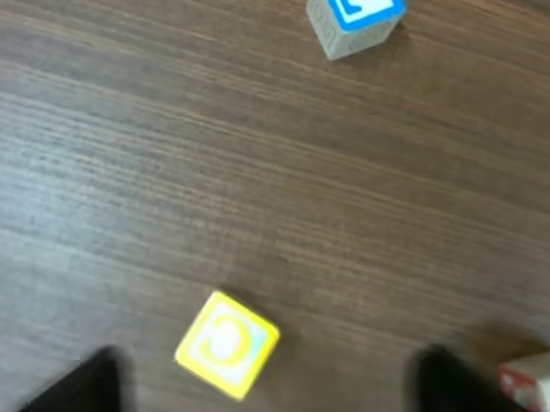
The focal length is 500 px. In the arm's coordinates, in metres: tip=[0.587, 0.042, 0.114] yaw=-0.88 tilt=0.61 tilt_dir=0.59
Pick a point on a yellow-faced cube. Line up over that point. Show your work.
Yellow-faced cube: pixel (231, 338)
Spot straight below the gripper: (256, 323)
Error right in the image ≈ -0.010 m
Error up in the image ≈ -0.006 m
Image right, in the arm's axes = (cos(yaw), sin(yaw)) = (cos(-0.88), sin(-0.88)) = (0.637, -0.771)
Image up, in the arm's axes = (-sin(yaw), cos(yaw)) = (0.771, 0.637)
Move = error right × image right + error up × image up = -0.010 × (0.637, -0.771) + (-0.006) × (0.771, 0.637) = (-0.011, 0.004) m
Goal = tip + move = (0.587, 0.042) + (-0.011, 0.004) = (0.576, 0.046) m
Distance to move = √((-0.011)² + 0.004²) = 0.012 m
Lined up before moving (within 0.02 m)? 0.012 < 0.02, so yes
